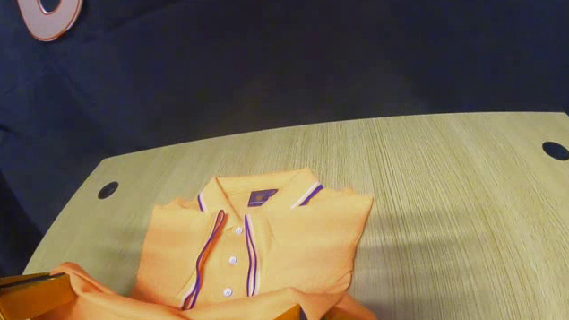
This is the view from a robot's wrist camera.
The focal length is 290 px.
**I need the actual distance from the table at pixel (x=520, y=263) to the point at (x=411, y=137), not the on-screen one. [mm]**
Approx. 272 mm

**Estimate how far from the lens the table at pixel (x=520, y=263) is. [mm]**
Approx. 193 mm

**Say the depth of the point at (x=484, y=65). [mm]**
Approx. 367 mm

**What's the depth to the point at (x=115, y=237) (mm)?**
Approx. 367 mm

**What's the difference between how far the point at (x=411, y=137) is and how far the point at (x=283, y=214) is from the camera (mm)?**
Approx. 88 mm

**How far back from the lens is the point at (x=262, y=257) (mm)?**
Approx. 274 mm

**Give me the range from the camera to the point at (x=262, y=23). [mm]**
Approx. 387 mm

